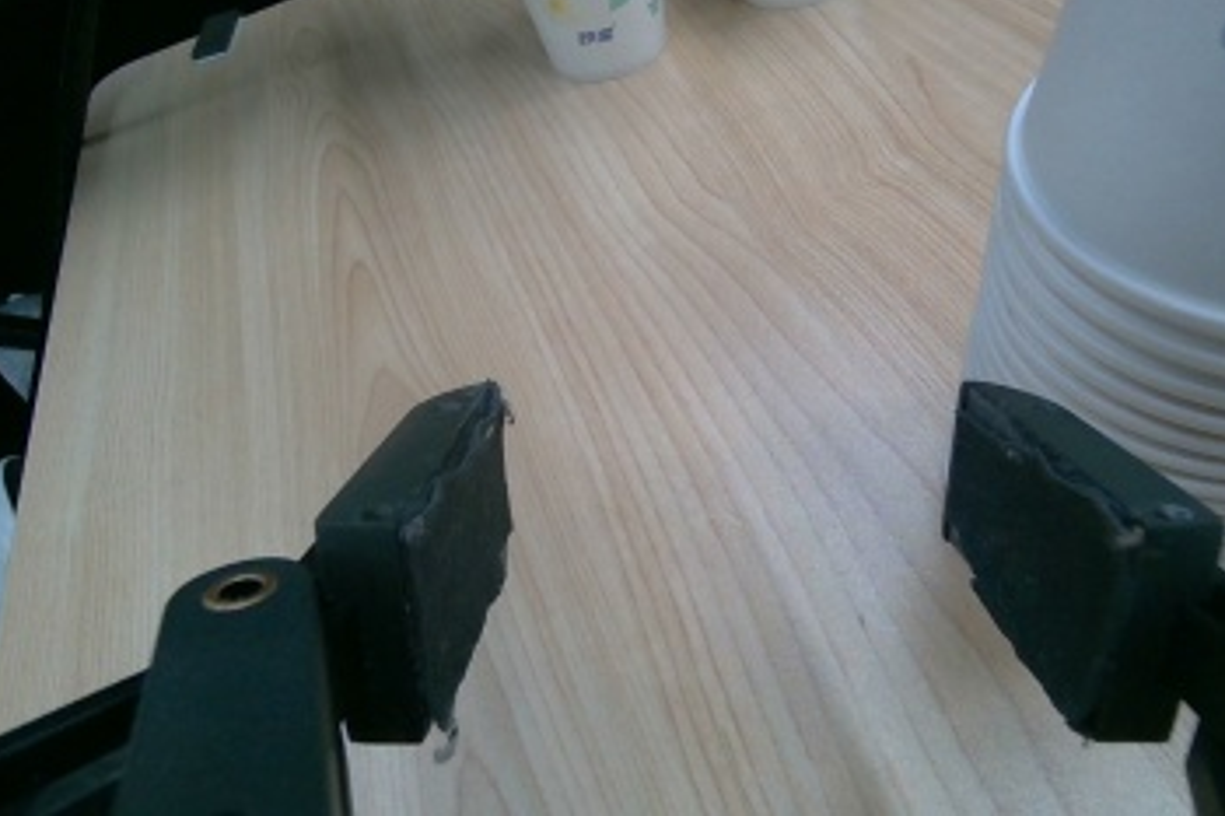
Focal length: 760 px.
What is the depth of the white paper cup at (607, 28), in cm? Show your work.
True span ≈ 5.3 cm
Edges: (537, 28), (663, 28)
Apparent span = 663 - 537 = 126 px
Distance from the camera = focal length · true span / apparent span = 760 · 5.3 / 126 = 32.0 cm
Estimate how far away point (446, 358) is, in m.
0.247
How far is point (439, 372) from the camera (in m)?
0.244
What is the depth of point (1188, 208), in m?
0.087
